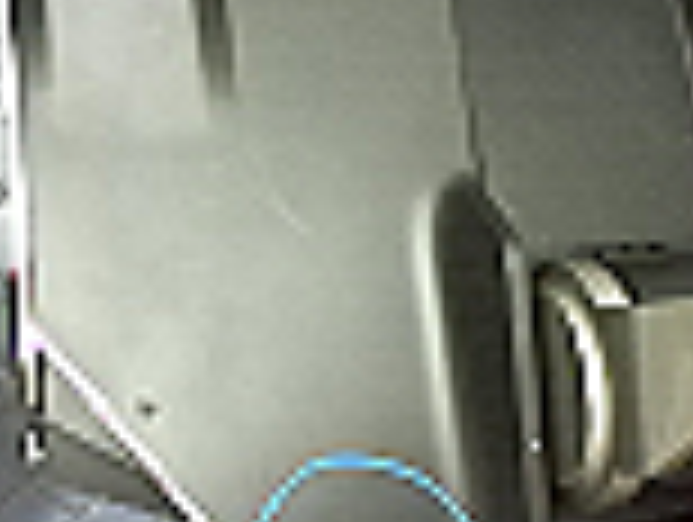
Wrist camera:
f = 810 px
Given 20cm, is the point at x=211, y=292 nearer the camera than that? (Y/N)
N
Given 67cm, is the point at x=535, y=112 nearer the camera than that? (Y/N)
Y
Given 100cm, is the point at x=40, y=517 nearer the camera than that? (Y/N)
Y
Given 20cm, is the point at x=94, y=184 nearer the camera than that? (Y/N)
N
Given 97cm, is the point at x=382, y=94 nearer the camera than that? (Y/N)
Y
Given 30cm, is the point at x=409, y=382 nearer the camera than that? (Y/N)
N
